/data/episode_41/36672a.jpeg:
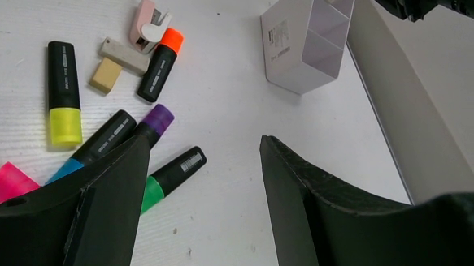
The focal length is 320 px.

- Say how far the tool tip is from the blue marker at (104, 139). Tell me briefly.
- About 7.2 in.
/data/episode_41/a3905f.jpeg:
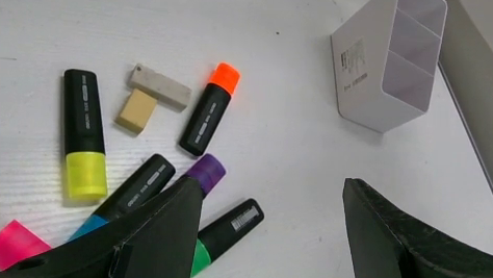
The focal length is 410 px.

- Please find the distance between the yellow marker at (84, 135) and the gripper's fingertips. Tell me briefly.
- About 8.1 in.
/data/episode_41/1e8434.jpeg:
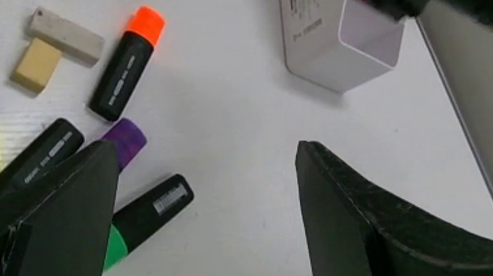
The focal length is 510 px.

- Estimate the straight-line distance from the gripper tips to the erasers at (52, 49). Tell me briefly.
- It's 9.5 in.
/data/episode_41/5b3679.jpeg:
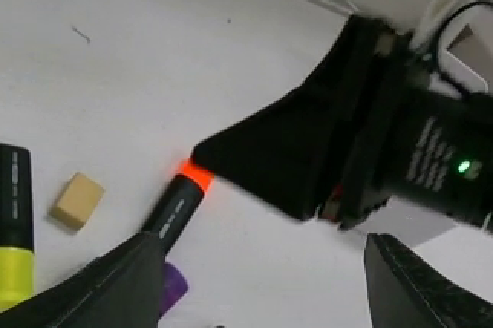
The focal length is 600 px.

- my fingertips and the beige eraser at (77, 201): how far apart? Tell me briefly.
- The gap is 10.5 in.
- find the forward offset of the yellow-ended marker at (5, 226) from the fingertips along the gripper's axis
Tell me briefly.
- 4.4 in ahead.
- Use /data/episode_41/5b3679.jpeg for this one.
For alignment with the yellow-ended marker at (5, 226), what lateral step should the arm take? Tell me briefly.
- 6.0 in left, more or less.
